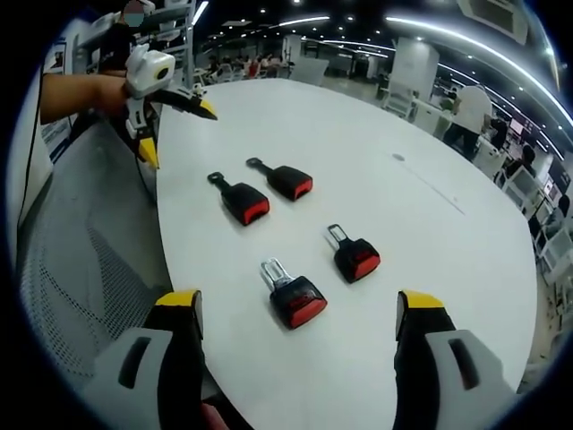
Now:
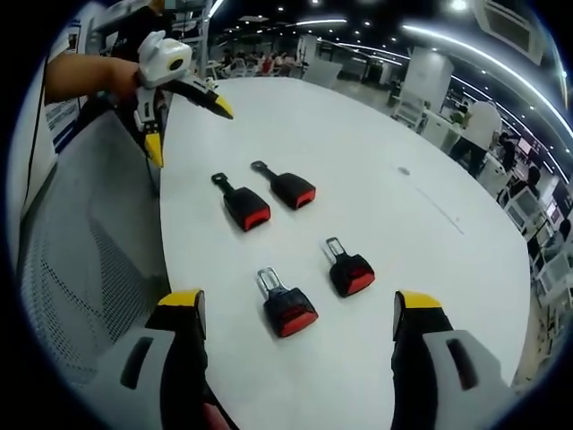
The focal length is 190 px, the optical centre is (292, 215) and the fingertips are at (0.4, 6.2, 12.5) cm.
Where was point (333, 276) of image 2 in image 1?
[338, 262]
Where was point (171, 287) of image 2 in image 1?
[173, 286]
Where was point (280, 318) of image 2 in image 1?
[288, 308]
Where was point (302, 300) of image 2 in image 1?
[309, 288]
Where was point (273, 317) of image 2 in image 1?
[281, 308]
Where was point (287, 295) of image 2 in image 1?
[293, 284]
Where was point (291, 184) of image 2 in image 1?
[288, 177]
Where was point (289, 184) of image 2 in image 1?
[286, 177]
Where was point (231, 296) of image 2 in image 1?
[236, 291]
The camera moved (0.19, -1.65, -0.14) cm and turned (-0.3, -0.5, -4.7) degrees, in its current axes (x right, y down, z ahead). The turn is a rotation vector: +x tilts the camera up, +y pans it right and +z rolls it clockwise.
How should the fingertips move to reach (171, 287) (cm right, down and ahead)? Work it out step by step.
Match in image 1: (173, 286)
Lens distortion: too large to triangulate
Depth ≈ 20.0 cm
Right of the camera ≈ -15.8 cm
Down from the camera ≈ 9.5 cm
Offset = (right, down, depth) − fingertips = (-15.8, 9.5, 20.0) − (0.4, 6.2, 12.5) = (-16.2, 3.3, 7.5) cm
Between the fingers? no
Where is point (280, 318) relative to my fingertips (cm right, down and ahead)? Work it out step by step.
Match in image 1: (288, 308)
Lens distortion: too large to triangulate
Depth ≈ 18.1 cm
Right of the camera ≈ -1.3 cm
Down from the camera ≈ 11.0 cm
Offset = (right, down, depth) − fingertips = (-1.3, 11.0, 18.1) − (0.4, 6.2, 12.5) = (-1.7, 4.8, 5.6) cm
Between the fingers? no
